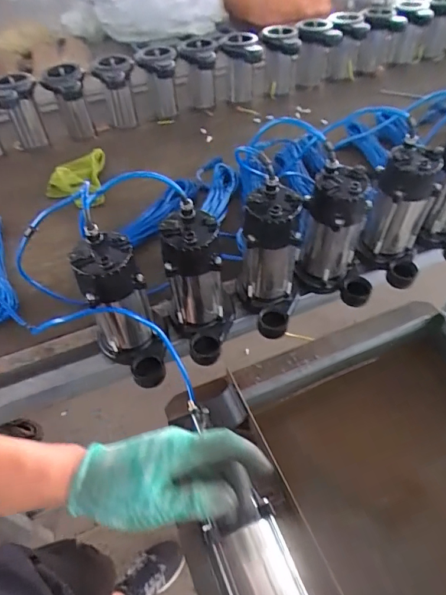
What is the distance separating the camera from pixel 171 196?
3.118ft

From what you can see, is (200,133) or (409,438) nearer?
(409,438)

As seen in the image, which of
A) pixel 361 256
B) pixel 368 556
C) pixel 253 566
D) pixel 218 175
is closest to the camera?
pixel 253 566

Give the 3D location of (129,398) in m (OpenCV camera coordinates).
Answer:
(-0.181, 0.195, 0.781)

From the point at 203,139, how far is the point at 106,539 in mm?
1295

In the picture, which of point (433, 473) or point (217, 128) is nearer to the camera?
point (433, 473)

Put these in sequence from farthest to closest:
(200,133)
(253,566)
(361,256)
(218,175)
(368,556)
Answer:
1. (200,133)
2. (218,175)
3. (361,256)
4. (368,556)
5. (253,566)

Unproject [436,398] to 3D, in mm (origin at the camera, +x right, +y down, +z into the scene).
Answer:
(405, 192, 764)

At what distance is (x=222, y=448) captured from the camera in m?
0.344

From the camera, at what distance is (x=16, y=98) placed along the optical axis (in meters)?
1.145

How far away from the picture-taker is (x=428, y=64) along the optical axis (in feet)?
5.316

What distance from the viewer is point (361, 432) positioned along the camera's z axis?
783 millimetres

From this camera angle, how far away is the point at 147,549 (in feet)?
4.056

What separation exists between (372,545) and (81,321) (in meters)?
0.671

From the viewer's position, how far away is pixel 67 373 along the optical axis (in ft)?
2.363

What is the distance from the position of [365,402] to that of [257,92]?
118.9 centimetres

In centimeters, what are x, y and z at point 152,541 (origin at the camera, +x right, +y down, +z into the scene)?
(-21.8, 75.2, 123.8)

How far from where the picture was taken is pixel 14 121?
4.021ft

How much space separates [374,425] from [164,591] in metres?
0.855

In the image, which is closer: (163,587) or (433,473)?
(433,473)

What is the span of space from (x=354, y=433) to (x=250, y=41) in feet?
4.004

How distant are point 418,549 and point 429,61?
5.629 ft

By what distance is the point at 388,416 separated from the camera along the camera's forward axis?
0.782 metres
